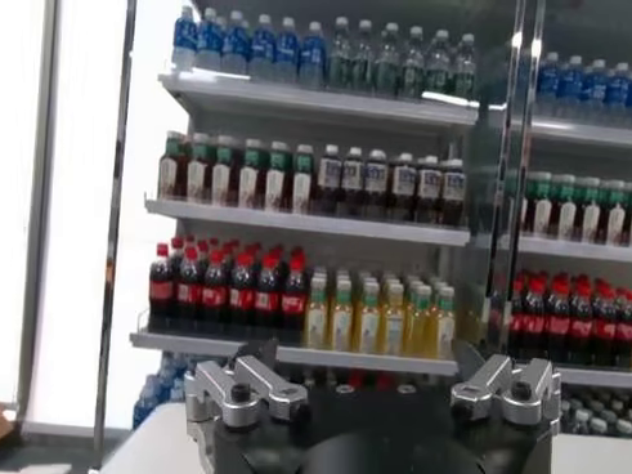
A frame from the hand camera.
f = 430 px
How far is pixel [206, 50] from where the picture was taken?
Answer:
I'd estimate 4.0 feet.
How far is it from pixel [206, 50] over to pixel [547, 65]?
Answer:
It comes to 3.2 feet.
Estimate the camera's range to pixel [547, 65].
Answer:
4.0 feet or so.
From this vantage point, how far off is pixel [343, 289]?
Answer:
The camera is 3.8 feet from pixel [343, 289].
